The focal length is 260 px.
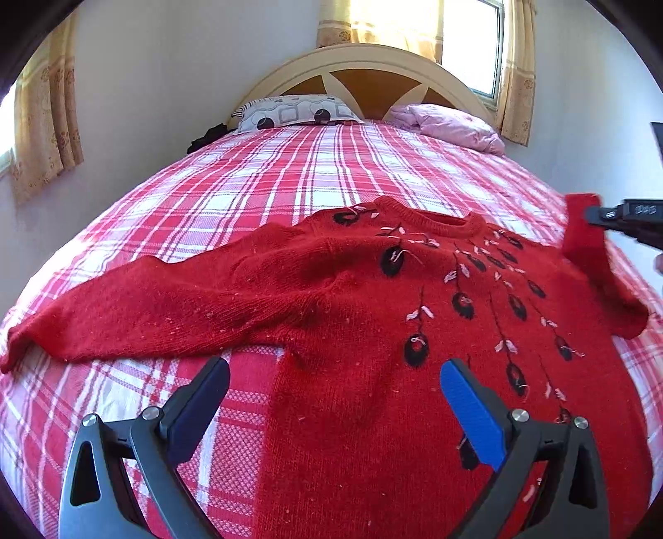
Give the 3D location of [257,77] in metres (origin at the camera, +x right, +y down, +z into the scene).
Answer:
(-0.504, -1.380, 1.221)

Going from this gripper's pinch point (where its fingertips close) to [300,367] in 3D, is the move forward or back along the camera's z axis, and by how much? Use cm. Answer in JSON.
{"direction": "forward", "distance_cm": 2.8}

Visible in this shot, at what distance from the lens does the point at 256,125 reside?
0.958 meters

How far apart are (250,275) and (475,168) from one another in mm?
770

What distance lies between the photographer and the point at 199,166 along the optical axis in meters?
0.542

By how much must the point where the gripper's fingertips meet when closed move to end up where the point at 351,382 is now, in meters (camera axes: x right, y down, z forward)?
(0.011, 0.026, 0.022)

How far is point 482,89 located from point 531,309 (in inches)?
76.81

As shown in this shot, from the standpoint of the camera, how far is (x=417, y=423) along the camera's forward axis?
131mm

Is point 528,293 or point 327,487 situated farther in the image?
point 528,293

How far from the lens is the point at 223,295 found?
0.185 meters

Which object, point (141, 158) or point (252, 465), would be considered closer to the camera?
point (252, 465)

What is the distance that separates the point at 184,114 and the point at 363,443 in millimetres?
2162

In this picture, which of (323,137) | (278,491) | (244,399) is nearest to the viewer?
(278,491)

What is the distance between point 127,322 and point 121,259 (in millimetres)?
133

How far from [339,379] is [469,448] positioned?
3.82 inches

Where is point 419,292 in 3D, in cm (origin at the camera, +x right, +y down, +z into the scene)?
(7.5, 0.6, 21.6)

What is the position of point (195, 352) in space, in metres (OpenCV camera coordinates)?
(-0.101, 0.049, 0.164)

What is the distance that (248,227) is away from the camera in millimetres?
302

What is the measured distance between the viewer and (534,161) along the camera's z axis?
1.397 metres

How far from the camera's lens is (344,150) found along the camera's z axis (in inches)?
25.12

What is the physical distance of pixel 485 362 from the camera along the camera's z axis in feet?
0.536

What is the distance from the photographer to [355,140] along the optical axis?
2.450 feet

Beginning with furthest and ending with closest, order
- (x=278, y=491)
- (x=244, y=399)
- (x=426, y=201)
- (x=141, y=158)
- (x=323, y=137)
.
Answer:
(x=141, y=158) → (x=323, y=137) → (x=426, y=201) → (x=244, y=399) → (x=278, y=491)

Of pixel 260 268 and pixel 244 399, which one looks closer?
pixel 244 399

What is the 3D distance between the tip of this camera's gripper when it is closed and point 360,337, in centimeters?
5.0

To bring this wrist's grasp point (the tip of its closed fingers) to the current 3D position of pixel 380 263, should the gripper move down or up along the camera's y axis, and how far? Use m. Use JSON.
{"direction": "up", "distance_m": 0.056}

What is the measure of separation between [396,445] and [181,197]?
47.1cm
